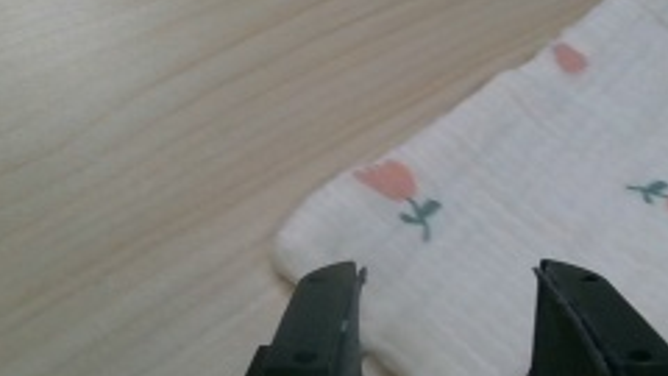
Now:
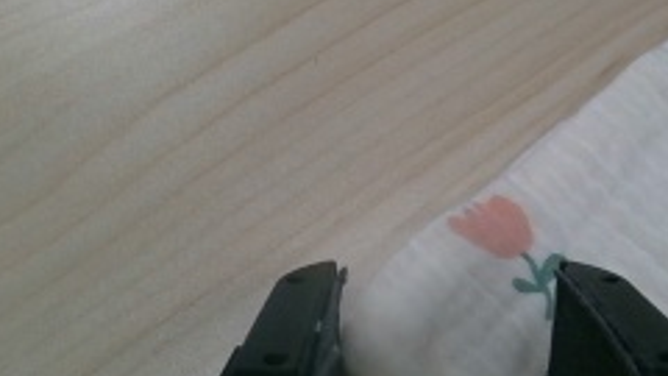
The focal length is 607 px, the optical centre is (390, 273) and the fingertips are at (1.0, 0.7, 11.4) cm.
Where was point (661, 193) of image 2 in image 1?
[511, 165]
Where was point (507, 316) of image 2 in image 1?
[395, 237]
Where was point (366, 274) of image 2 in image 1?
[292, 204]
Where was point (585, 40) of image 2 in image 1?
[461, 62]
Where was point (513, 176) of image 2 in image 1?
[403, 148]
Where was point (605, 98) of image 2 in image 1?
[473, 100]
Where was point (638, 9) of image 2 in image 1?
[501, 44]
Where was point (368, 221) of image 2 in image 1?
[297, 175]
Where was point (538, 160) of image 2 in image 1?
[422, 138]
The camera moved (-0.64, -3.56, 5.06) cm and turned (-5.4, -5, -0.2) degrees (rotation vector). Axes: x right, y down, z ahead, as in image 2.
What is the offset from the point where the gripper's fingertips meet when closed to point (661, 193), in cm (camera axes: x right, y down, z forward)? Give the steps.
In image 1: (511, 165)
Lens distortion: small
Without the rotation = (511, 165) rotated by (5.4, 5, 0.2) degrees = (571, 102)
Shift in y = 102 − 193 = -91 px
Pixels from centre = 102 − 273 = -171 px
Depth = (focal length × move down − pixels from centre × move ahead) ÷ shift = (607 × (-3.56) − (-171) × 5.06) ÷ (-91) = (-2160.92 − (-865.26)) ÷ (-91) = -1295.66 ÷ (-91) = 14.2 cm
Right of the camera = (x − centre x) × depth ÷ focal length = (661 − 390) × 14.2 ÷ 607 = 6.3 cm
Down from the camera = (y − centre y) × depth ÷ focal length = (193 − 273) × 14.2 ÷ 607 = -1.9 cm
Offset = (right, down, depth) − fingertips = (6.3, -1.9, 14.2) − (1.0, 0.7, 11.4) = (5.3, -2.6, 2.8) cm
Is that point where the fingertips would close? no
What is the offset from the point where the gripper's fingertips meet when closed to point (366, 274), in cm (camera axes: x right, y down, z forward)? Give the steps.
In image 1: (292, 204)
Lens distortion: small
Without the rotation = (292, 204) rotated by (5.4, 5, 0.2) degrees = (345, 146)
Shift in y = 146 − 274 = -128 px
Pixels from centre = 146 − 273 = -127 px
Depth = (focal length × move down − pixels from centre × move ahead) ÷ shift = (607 × (-3.56) − (-127) × 5.06) ÷ (-128) = (-2160.92 − (-642.62)) ÷ (-128) = -1518.3 ÷ (-128) = 11.9 cm
Right of the camera = (x − centre x) × depth ÷ focal length = (366 − 390) × 11.9 ÷ 607 = -0.5 cm
Down from the camera = (y − centre y) × depth ÷ focal length = (274 − 273) × 11.9 ÷ 607 = 0.0 cm
Offset = (right, down, depth) − fingertips = (-0.5, 0.0, 11.9) − (1.0, 0.7, 11.4) = (-1.5, -0.7, 0.5) cm
Is that point where the fingertips would close? maybe
